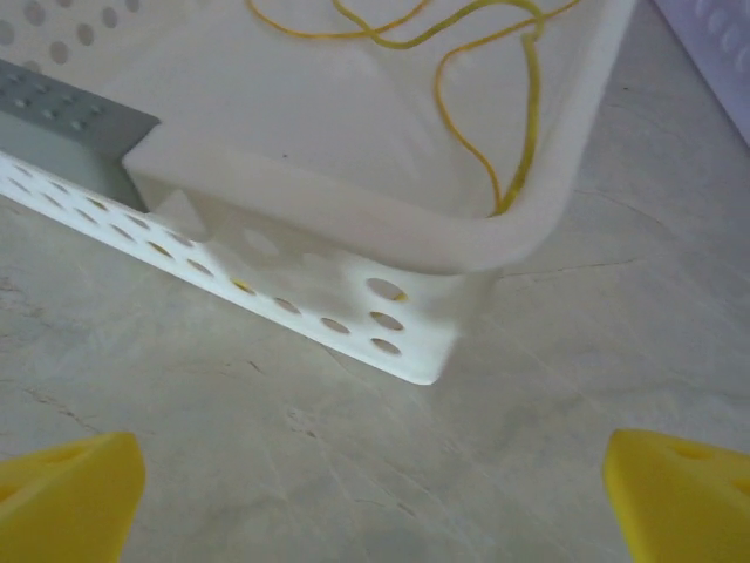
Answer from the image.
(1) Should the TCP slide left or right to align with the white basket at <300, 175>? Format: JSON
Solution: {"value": "left"}
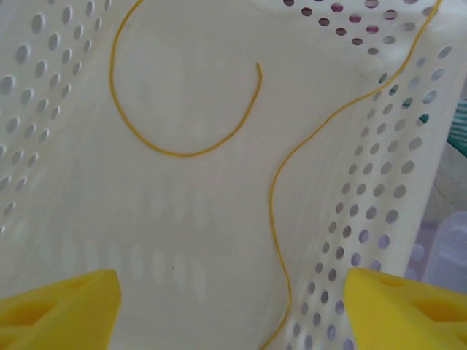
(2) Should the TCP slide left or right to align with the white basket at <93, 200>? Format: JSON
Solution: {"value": "left"}
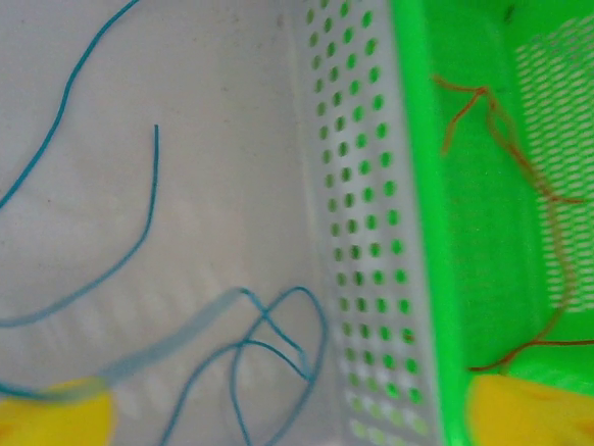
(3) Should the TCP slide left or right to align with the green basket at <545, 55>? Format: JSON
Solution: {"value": "right"}
